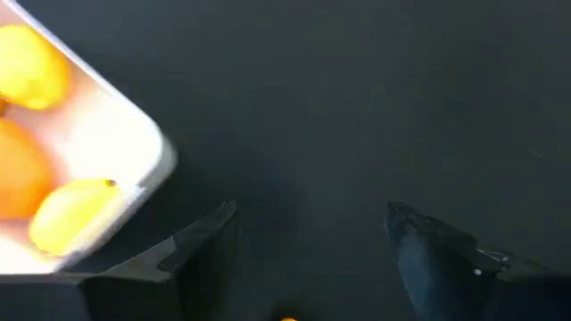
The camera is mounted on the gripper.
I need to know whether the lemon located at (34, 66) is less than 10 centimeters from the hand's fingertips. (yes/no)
No

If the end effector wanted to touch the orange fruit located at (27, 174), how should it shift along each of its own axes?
Left 20.7 centimeters, down 2.6 centimeters and forward 10.2 centimeters

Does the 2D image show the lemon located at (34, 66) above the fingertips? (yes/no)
Yes

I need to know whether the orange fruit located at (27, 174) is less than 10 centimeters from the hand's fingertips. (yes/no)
No

